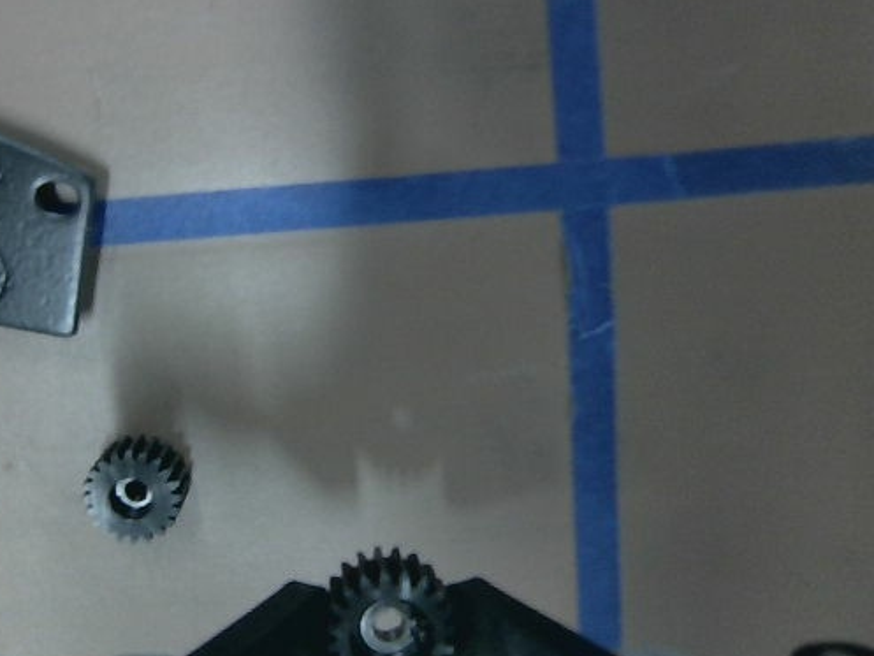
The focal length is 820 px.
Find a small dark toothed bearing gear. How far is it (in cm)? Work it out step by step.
Position in the image: (138, 482)
Endpoints: (109, 530), (165, 445)
Apparent size = sqrt((165 - 109)^2 + (530 - 445)^2) = 102 px
True size: about 2.2 cm
Depth = focal length * true size / apparent size = 820 * 2.2 / 102 = 17.7 cm
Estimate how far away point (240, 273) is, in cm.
18.0
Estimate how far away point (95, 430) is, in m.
0.187
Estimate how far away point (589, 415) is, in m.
0.184
